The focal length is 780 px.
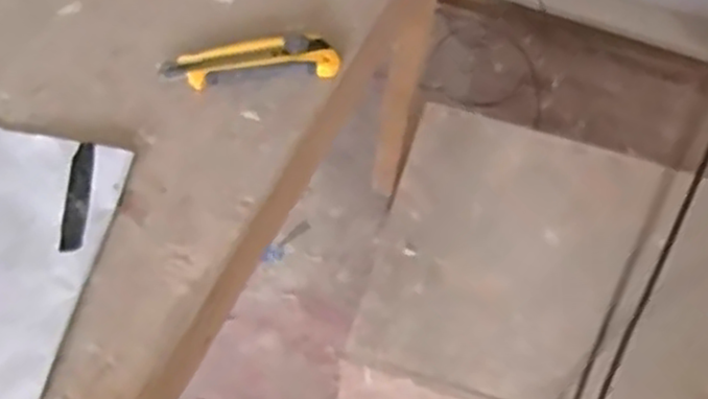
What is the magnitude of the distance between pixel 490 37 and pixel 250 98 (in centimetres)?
107.8

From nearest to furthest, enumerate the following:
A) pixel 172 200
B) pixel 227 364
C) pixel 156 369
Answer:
pixel 156 369 < pixel 172 200 < pixel 227 364

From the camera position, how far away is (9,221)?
0.58m

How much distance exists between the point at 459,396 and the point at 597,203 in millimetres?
323

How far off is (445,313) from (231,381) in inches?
19.10

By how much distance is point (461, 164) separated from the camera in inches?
43.04

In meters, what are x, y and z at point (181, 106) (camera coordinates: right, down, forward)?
(-0.144, -0.078, 0.642)

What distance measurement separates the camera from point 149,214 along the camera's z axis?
23.52 inches

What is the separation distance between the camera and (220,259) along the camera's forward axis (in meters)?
0.59

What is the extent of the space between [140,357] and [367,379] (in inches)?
19.72

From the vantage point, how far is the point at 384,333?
98.5 cm

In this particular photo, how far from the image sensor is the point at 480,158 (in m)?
1.10

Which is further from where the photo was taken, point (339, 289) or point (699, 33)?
point (699, 33)

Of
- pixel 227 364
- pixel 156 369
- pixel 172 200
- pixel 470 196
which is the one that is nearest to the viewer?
pixel 156 369

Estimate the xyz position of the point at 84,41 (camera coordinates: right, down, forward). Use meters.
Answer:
(-0.239, -0.140, 0.677)

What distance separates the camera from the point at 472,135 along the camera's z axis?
3.639 ft

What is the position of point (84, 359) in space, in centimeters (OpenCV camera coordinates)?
(-19.0, 11.3, 54.1)

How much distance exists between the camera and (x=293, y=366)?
53.38 inches

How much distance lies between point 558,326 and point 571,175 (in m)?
0.22

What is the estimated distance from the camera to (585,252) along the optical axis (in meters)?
1.03

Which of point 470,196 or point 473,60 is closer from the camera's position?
point 470,196

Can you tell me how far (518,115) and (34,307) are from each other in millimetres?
1249

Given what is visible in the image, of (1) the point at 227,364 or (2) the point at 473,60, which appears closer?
(1) the point at 227,364
